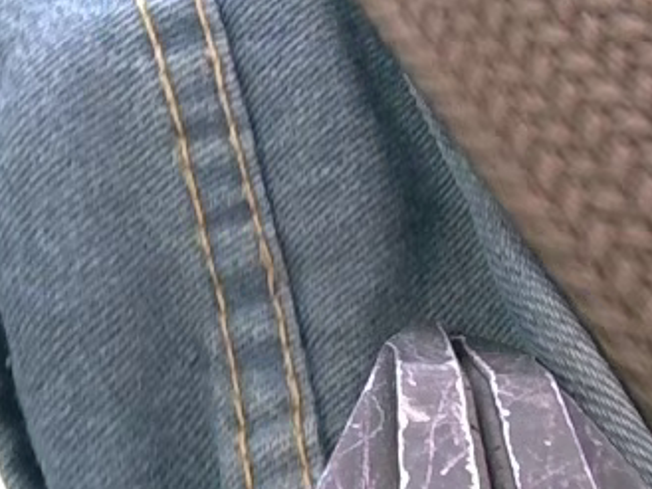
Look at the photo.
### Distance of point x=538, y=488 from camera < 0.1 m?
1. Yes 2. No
1

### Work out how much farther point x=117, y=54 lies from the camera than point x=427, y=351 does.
0.022 m.

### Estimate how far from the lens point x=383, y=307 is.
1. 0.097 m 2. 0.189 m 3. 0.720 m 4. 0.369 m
1

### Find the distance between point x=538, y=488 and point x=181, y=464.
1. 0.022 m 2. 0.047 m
2

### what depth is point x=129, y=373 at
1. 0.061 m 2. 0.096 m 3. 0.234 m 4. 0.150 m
2

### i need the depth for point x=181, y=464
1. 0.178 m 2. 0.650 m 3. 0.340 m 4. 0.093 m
4

